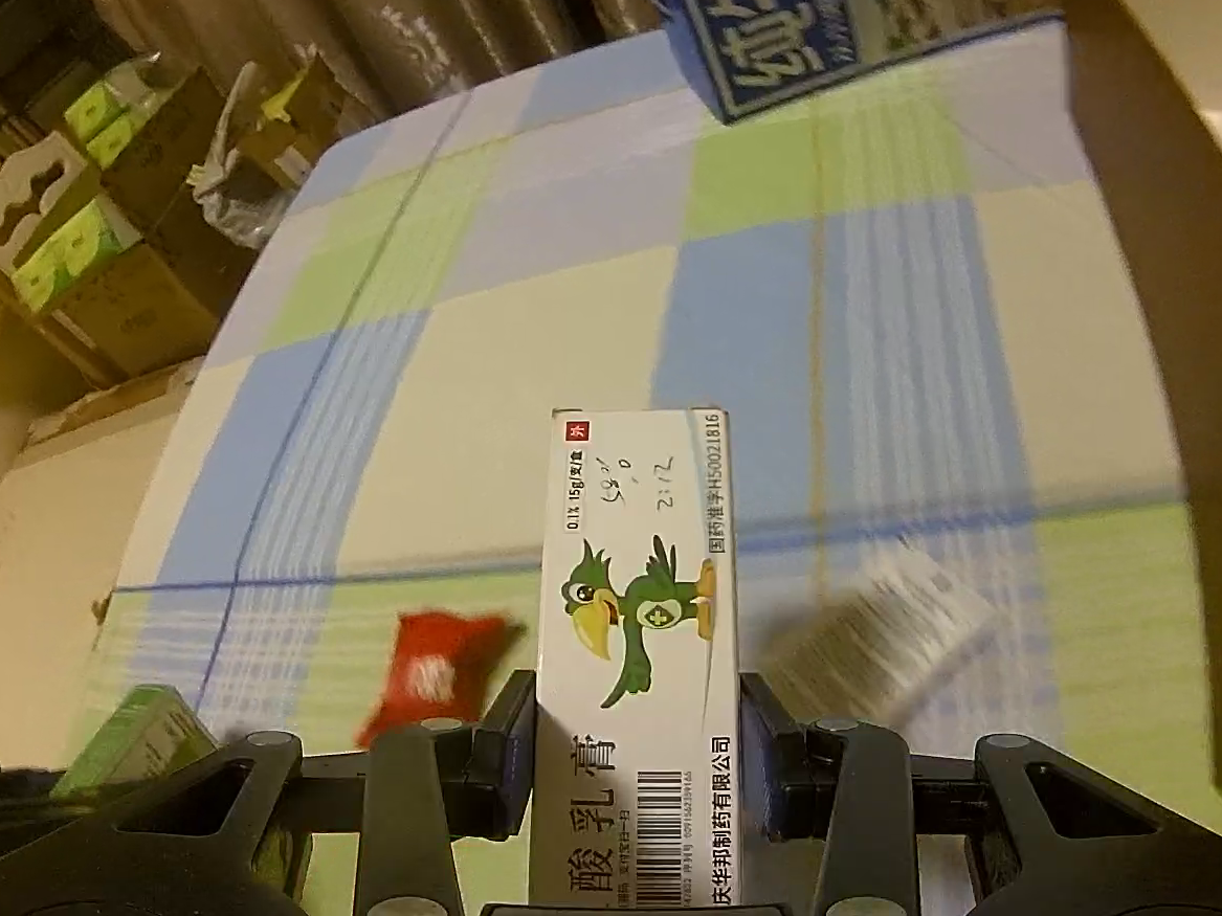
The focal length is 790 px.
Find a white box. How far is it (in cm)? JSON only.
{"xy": [635, 764], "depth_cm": 12.6}
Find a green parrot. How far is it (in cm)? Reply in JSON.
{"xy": [651, 603], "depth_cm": 13.7}
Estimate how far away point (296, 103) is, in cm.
93.0
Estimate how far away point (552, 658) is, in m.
0.134
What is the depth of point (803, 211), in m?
0.360
